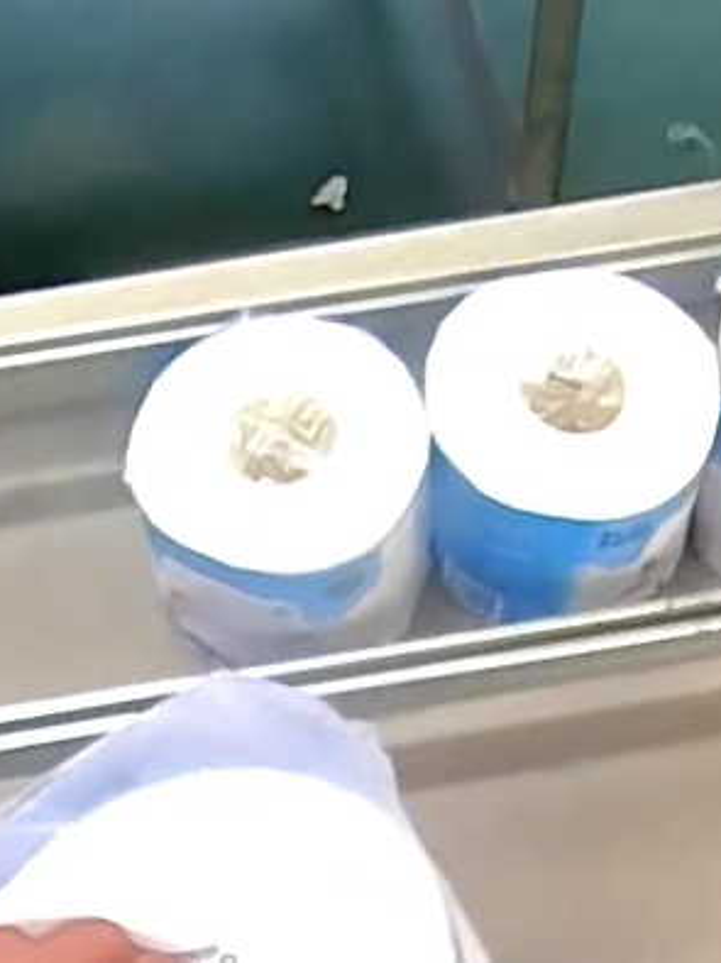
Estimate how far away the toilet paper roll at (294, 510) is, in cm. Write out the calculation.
Edges: (273, 314), (273, 662)
Real size ≈ 14.1 cm
Apparent size = 662 - 314 = 348 px
Focal length ≈ 1430 px
Depth = focal length × real size / apparent size = 1430 × 14.1 / 348 = 57.9 cm
